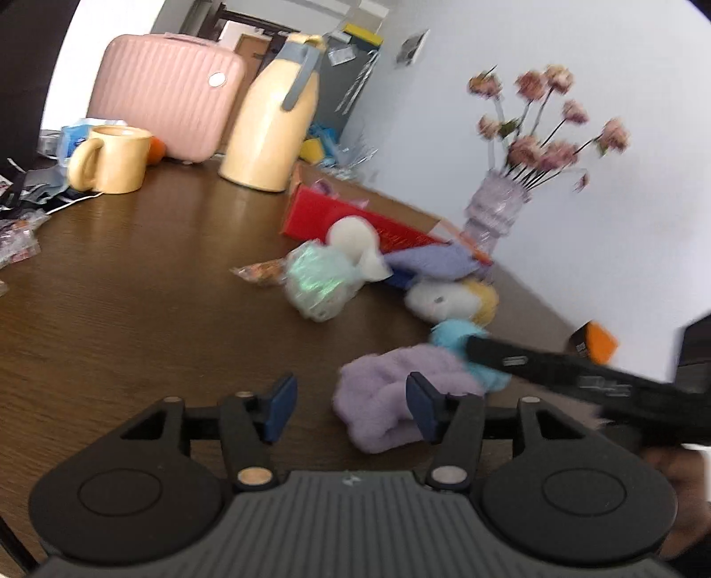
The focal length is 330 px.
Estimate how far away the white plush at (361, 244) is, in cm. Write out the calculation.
Actual span ~ 9.4 cm
Opposite edges: (336, 221), (391, 273)
Span in the image = sqrt((391 - 336)**2 + (273 - 221)**2) = 76 px
Distance = focal length * actual span / span in the image = 330 * 9.4 / 76 = 40.8 cm
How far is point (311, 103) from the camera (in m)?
0.54
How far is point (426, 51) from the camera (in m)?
1.77
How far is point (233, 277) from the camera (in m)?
0.29
